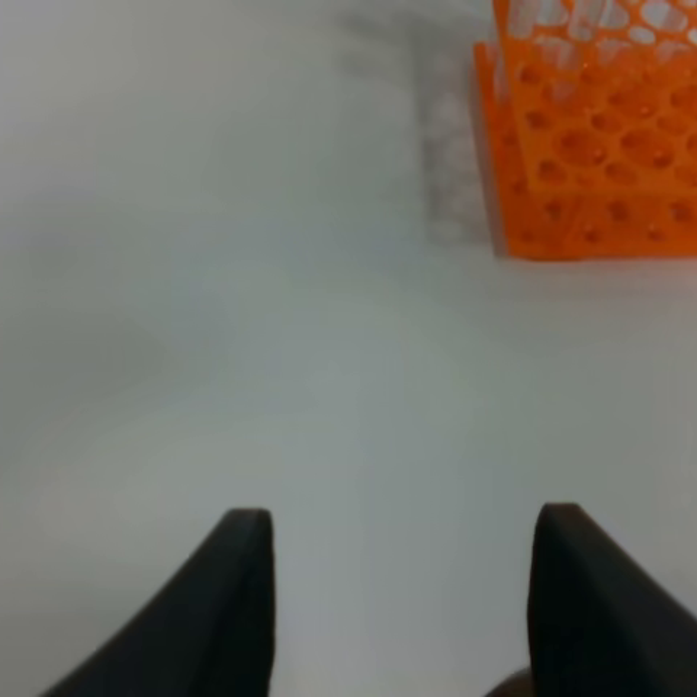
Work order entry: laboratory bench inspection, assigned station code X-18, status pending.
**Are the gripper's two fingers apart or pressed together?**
They are apart.

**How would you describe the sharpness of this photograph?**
The photograph is somewhat soft and blurry overall.

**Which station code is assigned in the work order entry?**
X-18

**After going 62 centimeters forward, am I still short of the rack at (665, 161)?**
no

**Is the rack at (665, 161) left or right of the gripper, and by how much in cm?**
Looks like 15.1 centimeters right.

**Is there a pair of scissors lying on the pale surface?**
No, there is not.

